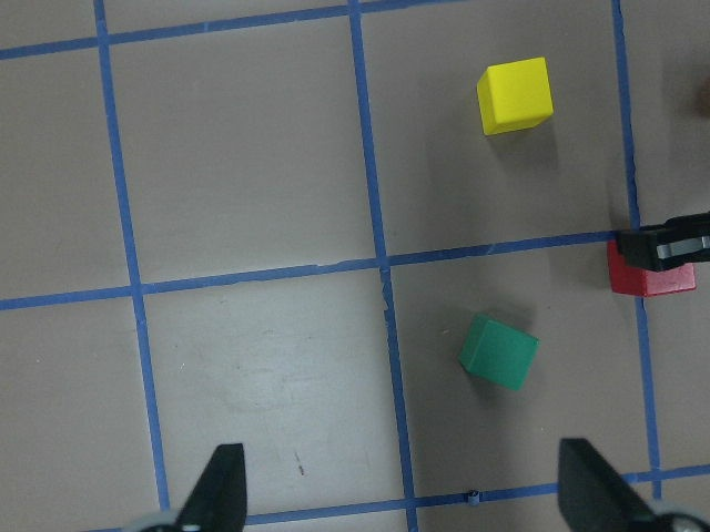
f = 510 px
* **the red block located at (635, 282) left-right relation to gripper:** Right
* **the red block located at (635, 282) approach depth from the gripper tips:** 0.293 m
